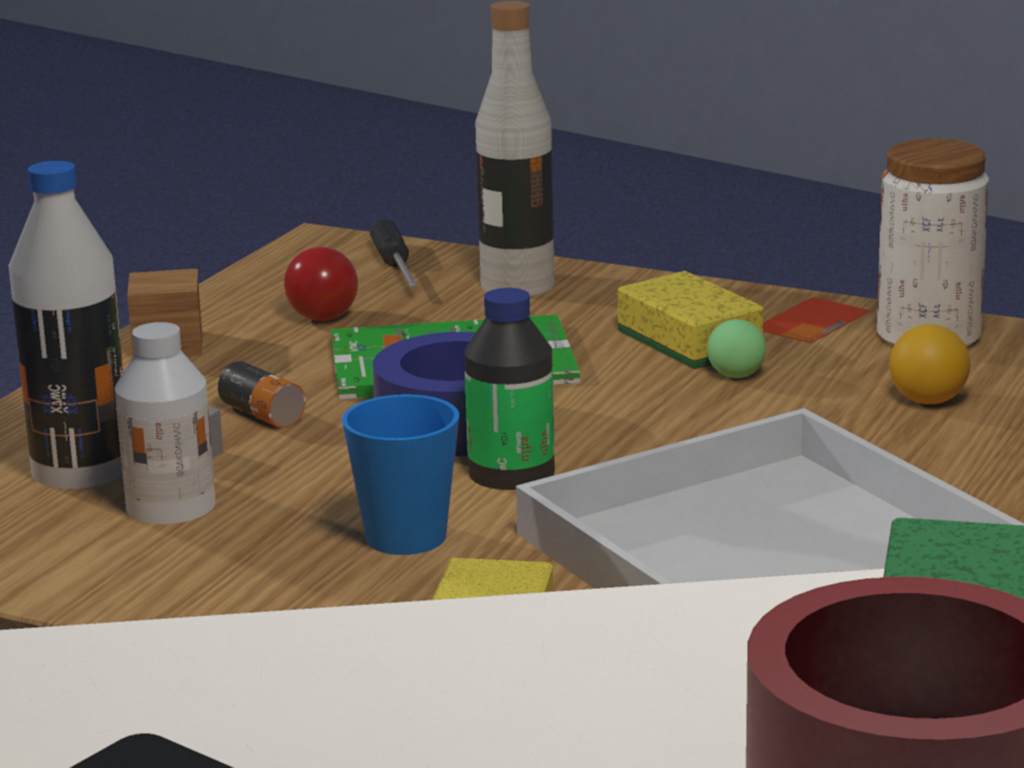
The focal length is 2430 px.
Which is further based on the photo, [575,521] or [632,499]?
[632,499]

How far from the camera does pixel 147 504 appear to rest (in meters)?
1.574

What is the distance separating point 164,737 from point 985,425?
41.01 inches

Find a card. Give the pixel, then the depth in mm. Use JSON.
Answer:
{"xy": [812, 319], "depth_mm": 1890}

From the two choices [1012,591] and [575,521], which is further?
[575,521]

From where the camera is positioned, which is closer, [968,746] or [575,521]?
[968,746]

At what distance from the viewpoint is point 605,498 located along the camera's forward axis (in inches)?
61.75

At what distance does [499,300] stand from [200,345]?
0.354m

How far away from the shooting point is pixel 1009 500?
1.577 m

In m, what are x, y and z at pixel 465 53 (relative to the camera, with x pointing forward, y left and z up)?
(5.537, 0.106, 0.752)

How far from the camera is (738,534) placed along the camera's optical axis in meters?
1.533

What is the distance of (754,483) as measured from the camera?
1.604 metres

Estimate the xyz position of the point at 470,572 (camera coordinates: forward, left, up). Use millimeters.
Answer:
(1443, 25, -112)

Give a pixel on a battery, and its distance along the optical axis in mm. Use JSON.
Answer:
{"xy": [261, 394], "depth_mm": 1710}

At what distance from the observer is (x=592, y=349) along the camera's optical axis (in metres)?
1.845

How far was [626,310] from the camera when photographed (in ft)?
6.108

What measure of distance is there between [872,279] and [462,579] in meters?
3.122

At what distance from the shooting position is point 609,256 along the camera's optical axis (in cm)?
462.1

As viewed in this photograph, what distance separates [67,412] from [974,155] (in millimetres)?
681
